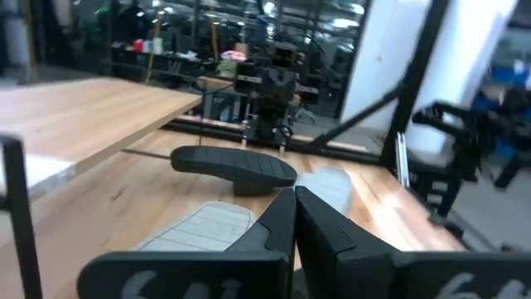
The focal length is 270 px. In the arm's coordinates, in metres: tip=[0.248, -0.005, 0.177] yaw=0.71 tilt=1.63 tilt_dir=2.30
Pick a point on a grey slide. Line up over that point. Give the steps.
Grey slide: at (200, 228)
Spot straight below the gripper: below the picture
Error right in the picture ≈ -0.058 m
Error up in the picture ≈ 0.154 m
Picture right, in the arm's axes = (cos(yaw), sin(yaw)) = (cos(0.71), sin(0.71)) = (0.758, 0.652)
Picture up, in the arm's axes = (-sin(yaw), cos(yaw)) = (-0.652, 0.758)
Move = error right × picture right + error up × picture up = -0.058 × (0.758, 0.652) + 0.154 × (-0.652, 0.758) = (-0.144, 0.079) m
New position = tip + move = (0.248, -0.005) + (-0.144, 0.079) = (0.104, 0.074) m
Distance to move = √((-0.144)² + 0.079²) = 0.164 m
Lined up before the move (within 0.02 m)? 0.164 ≥ 0.02, so no
